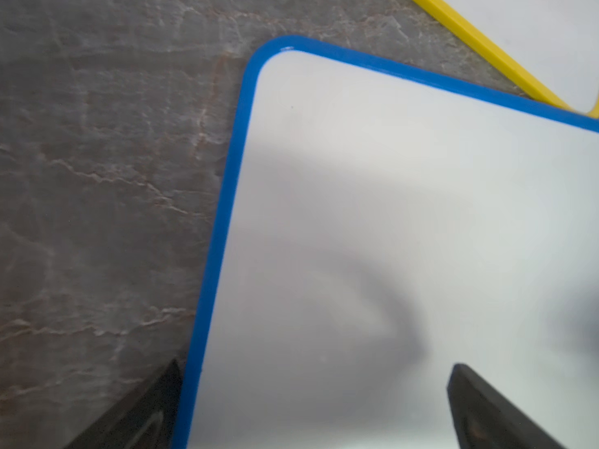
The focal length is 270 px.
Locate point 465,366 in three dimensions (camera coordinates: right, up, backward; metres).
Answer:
(0.055, -0.044, -0.089)

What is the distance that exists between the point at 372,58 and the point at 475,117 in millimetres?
56

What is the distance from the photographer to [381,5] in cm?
12.7

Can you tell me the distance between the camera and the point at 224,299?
103mm

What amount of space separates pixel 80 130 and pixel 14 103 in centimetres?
2.0

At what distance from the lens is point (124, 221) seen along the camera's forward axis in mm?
98

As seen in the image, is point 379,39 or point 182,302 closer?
point 182,302

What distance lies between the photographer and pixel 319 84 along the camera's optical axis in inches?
4.56

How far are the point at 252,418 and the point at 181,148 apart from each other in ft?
0.323

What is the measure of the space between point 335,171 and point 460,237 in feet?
0.198

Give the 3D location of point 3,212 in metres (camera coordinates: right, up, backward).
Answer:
(-0.095, 0.004, -0.091)

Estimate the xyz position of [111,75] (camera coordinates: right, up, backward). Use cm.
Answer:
(-6.7, 5.0, -10.1)

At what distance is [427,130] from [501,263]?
64mm

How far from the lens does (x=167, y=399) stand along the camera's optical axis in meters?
0.089

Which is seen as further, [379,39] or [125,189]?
[379,39]

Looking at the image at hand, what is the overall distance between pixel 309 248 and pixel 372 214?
29 millimetres

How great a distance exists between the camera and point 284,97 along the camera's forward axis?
11.2cm

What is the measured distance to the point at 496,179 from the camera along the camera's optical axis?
125mm

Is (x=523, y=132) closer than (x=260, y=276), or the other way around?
(x=260, y=276)

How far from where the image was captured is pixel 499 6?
0.141 metres

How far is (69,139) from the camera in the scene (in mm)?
96
